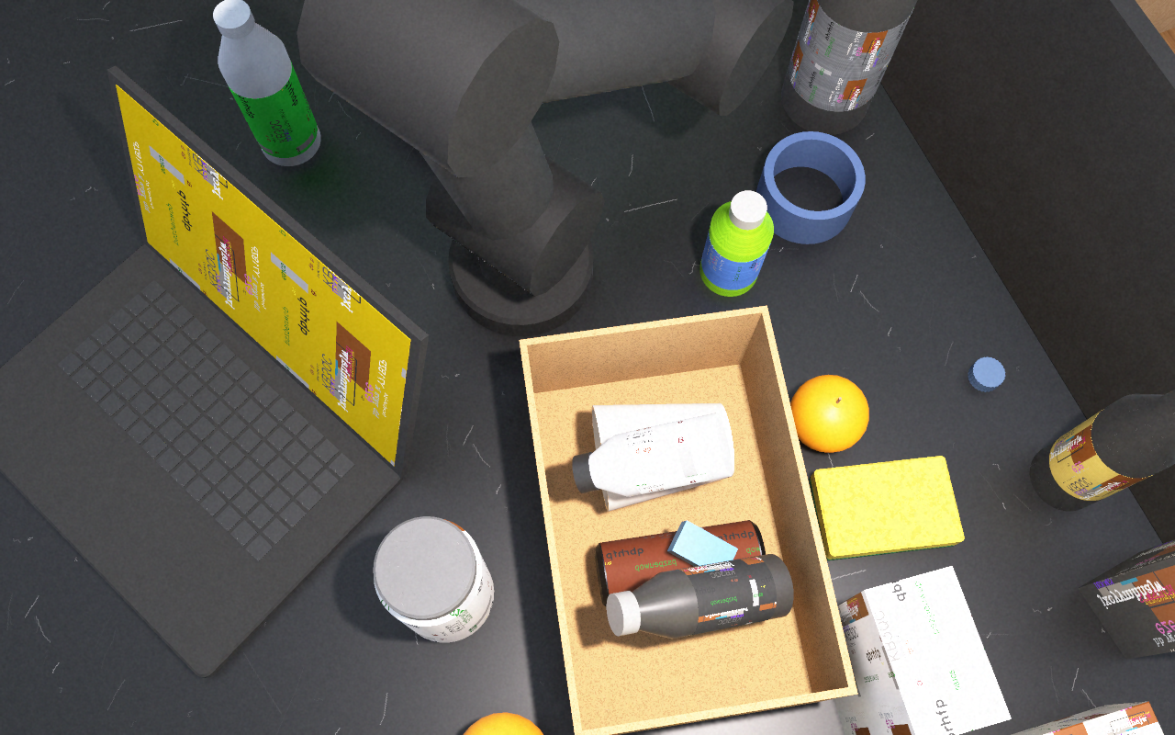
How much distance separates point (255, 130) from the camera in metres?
0.954

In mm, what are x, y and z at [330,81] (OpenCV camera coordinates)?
(-146, -162, 583)

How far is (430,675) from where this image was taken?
0.838 metres

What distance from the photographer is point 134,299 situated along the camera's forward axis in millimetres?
937

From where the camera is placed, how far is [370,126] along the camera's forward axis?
101.9 centimetres

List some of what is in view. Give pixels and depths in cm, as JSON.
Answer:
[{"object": "cap", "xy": [986, 374], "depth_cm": 92.1}, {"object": "block", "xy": [699, 546], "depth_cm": 80.0}]

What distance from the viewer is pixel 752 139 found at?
1019 mm

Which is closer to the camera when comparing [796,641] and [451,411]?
[796,641]

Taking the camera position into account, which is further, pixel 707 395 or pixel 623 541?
pixel 707 395

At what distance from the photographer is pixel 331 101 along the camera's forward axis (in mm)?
1029

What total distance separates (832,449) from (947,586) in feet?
0.664

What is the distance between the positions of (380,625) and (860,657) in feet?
1.261

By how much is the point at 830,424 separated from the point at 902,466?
0.259 ft

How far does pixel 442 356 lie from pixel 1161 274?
2.175ft

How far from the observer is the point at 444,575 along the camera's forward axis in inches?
28.52

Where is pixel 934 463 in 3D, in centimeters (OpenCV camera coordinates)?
(29.6, 8.2, 87.9)

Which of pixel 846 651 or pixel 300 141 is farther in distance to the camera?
pixel 300 141

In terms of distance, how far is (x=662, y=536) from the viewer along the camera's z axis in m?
0.835
